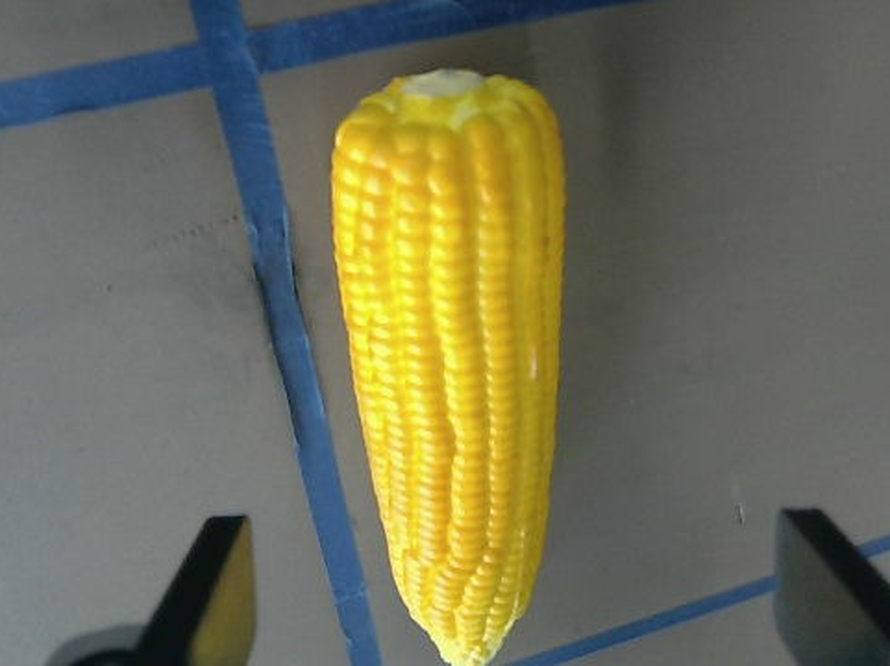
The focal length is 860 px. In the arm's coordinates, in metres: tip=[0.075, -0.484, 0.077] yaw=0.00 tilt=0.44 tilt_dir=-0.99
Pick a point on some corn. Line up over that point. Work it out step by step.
Corn: pixel (448, 198)
Going straight down, the gripper lands at: (458, 420)
Gap right in the image ≈ -0.001 m
Gap up in the image ≈ 0.054 m
Image right, in the arm's axes = (cos(yaw), sin(yaw)) = (cos(0.00), sin(0.00)) = (1.000, 0.000)
Image up, in the arm's axes = (-sin(yaw), cos(yaw)) = (0.000, 1.000)
Move = gap right * image right + gap up * image up = -0.001 * (1.000, 0.000) + 0.054 * (0.000, 1.000) = (-0.001, 0.054) m
Target = tip + move = (0.075, -0.484) + (-0.001, 0.054) = (0.074, -0.430) m
Length of the move = sqrt((-0.001)^2 + 0.054^2) = 0.054 m
Lined up before the move (within 0.02 m)? 0.054 >= 0.02, so no
